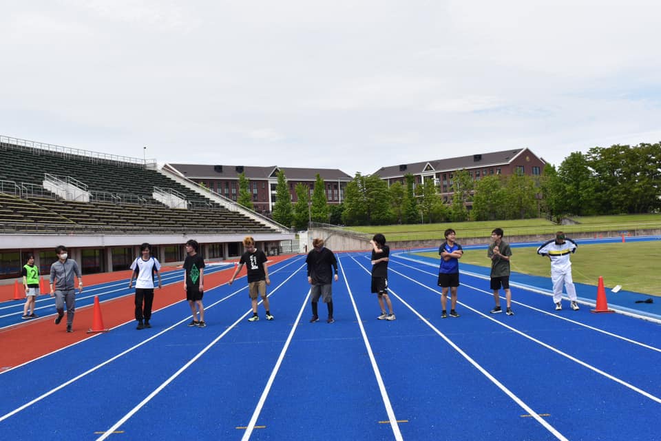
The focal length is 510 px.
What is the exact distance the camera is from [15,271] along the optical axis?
28281 mm

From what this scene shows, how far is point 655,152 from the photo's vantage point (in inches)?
3019

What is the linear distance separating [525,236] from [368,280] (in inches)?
1546

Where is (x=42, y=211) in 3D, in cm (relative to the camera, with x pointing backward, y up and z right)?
(-3372, 57, -1915)

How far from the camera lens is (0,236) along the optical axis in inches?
1035

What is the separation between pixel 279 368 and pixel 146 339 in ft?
12.6

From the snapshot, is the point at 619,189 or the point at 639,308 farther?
the point at 619,189

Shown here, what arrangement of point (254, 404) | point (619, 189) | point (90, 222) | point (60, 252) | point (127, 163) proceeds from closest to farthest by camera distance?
point (254, 404)
point (60, 252)
point (90, 222)
point (127, 163)
point (619, 189)

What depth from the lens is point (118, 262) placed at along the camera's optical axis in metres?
37.0

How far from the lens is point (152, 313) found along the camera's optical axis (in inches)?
536

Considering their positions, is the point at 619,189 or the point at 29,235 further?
the point at 619,189

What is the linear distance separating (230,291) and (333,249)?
43.0 m

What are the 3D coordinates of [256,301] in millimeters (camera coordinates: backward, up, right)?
(-11438, -1824, -1669)

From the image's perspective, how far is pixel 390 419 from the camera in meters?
5.24

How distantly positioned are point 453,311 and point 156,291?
13.1 meters

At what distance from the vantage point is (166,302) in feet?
53.0

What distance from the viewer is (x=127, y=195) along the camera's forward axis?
46.1 metres

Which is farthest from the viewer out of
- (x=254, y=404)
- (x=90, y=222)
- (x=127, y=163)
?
(x=127, y=163)

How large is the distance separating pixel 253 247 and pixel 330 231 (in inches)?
2043

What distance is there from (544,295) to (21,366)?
40.7ft

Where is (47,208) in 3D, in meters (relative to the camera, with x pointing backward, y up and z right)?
(-35.12, 0.83, -19.57)

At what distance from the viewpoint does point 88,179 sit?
4694cm
